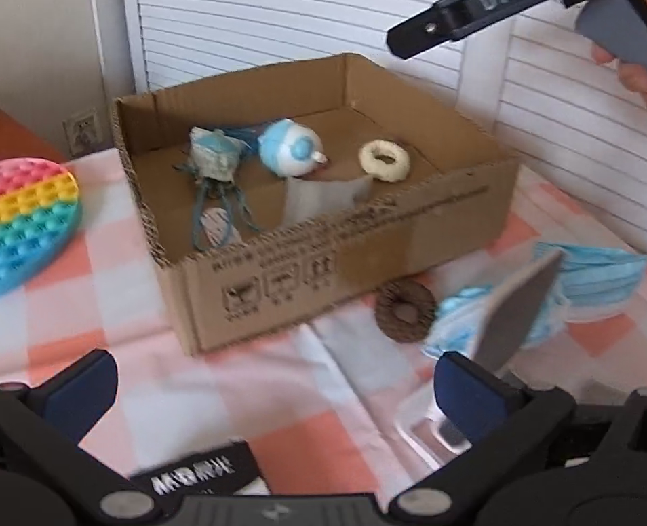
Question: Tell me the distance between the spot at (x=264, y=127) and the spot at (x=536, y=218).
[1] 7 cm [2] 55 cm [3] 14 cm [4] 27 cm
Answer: 4

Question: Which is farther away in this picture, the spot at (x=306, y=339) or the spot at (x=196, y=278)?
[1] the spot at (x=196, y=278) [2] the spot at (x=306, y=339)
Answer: 2

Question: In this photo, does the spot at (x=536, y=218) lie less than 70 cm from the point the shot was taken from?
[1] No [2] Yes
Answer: 2

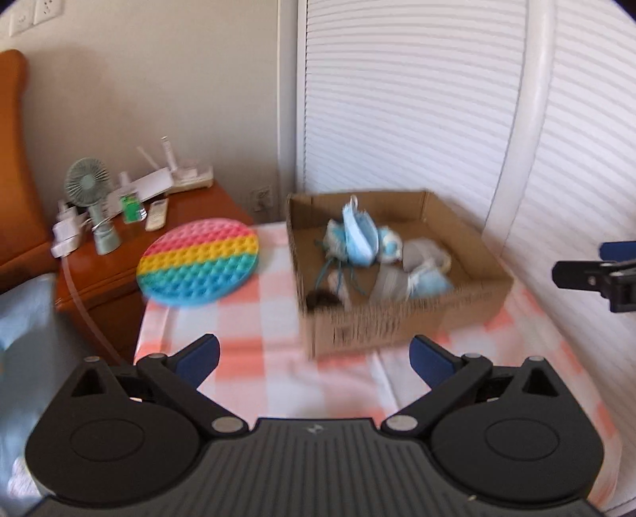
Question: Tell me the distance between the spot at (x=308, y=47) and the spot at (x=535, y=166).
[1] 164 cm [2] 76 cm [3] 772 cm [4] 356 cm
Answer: 2

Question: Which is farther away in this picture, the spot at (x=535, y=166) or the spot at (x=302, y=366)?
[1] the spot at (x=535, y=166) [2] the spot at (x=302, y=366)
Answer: 1

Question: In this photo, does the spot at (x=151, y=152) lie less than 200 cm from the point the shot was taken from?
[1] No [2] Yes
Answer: 2

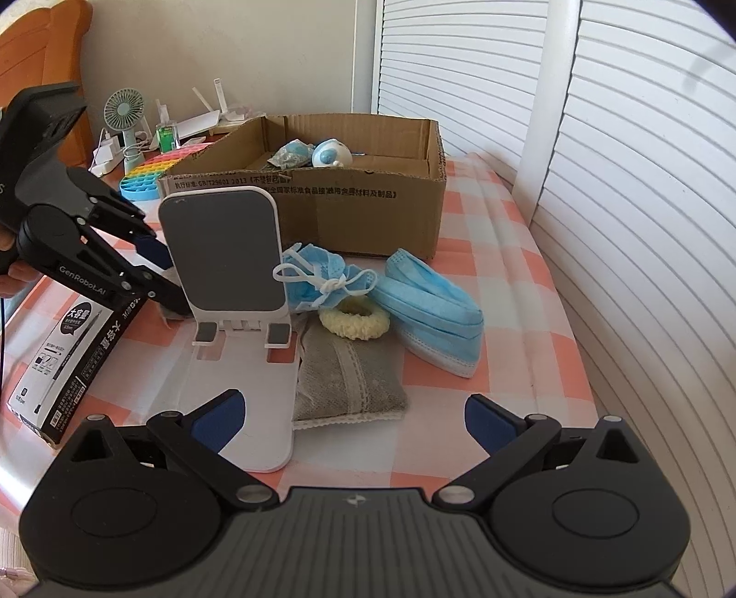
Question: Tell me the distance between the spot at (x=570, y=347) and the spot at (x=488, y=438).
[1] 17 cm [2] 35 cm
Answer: 1

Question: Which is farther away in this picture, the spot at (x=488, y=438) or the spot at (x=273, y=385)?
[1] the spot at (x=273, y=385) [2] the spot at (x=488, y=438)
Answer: 1

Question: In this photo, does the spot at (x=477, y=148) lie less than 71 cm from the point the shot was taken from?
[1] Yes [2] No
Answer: 1

